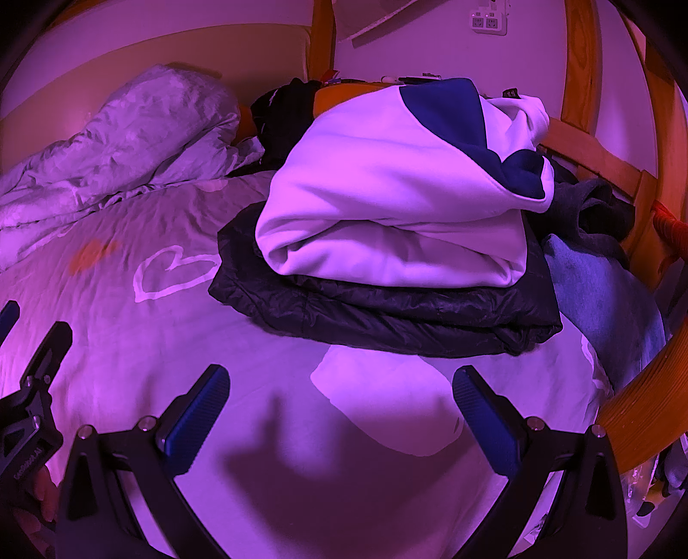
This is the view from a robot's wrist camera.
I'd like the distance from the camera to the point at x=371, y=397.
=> Seen from the camera, the point at x=371, y=397 lies at a depth of 163 millimetres.
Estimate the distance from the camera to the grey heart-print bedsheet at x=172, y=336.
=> The distance from the camera to the grey heart-print bedsheet at x=172, y=336 is 198 millimetres.
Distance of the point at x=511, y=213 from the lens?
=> The scene depth at the point at x=511, y=213 is 141 millimetres.
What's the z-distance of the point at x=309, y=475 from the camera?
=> Looking through the camera, the point at x=309, y=475 is about 124 millimetres away.
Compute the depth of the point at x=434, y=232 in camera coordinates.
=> The depth of the point at x=434, y=232 is 162 millimetres.
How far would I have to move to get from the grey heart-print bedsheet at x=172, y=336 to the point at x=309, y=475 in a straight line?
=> The 3D distance between the grey heart-print bedsheet at x=172, y=336 and the point at x=309, y=475 comes to 165 millimetres.
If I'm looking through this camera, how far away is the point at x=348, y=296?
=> The point at x=348, y=296 appears at a camera distance of 183 millimetres.
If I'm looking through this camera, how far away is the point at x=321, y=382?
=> From the viewpoint of this photo, the point at x=321, y=382 is 171 millimetres away.
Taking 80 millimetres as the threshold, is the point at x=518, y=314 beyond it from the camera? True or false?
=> true
